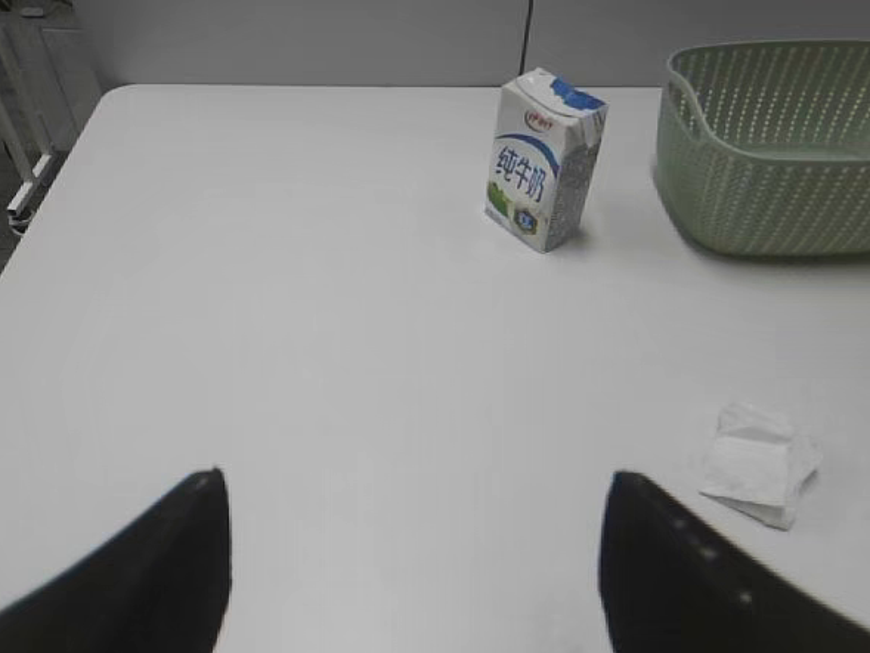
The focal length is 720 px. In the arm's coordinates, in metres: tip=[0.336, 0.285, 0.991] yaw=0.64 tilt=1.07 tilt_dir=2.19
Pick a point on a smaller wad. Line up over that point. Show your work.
Smaller wad: at (761, 466)
Where the gripper would land: below the picture
Offset right in the picture ≈ 0.195 m
Offset up in the picture ≈ 0.145 m
Picture right, in the arm's axes = (cos(yaw), sin(yaw)) = (cos(0.64), sin(0.64)) = (0.802, 0.597)
Picture up, in the arm's axes = (-sin(yaw), cos(yaw)) = (-0.597, 0.802)
Move = offset right × picture right + offset up × picture up = 0.195 × (0.802, 0.597) + 0.145 × (-0.597, 0.802) = (0.070, 0.233) m
Target = tip + move = (0.336, 0.285) + (0.070, 0.233) = (0.406, 0.518) m
Length of the move = √(0.070² + 0.233²) = 0.243 m
Already lined up (within 0.02 m)? 0.243 ≥ 0.02, so no
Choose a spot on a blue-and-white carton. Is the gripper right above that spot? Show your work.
Blue-and-white carton: at (542, 158)
Where the gripper would land: below the picture
Offset right in the picture ≈ 0.095 m
Offset up in the picture ≈ 0.345 m
Picture right, in the arm's axes = (cos(yaw), sin(yaw)) = (cos(0.64), sin(0.64)) = (0.802, 0.597)
Picture up, in the arm's axes = (-sin(yaw), cos(yaw)) = (-0.597, 0.802)
Move = offset right × picture right + offset up × picture up = 0.095 × (0.802, 0.597) + 0.345 × (-0.597, 0.802) = (-0.130, 0.333) m
Target = tip + move = (0.336, 0.285) + (-0.130, 0.333) = (0.206, 0.618) m
Length of the move = √((-0.130)² + 0.333²) = 0.357 m
Lined up (within 0.02 m)? 0.357 ≥ 0.02, so no
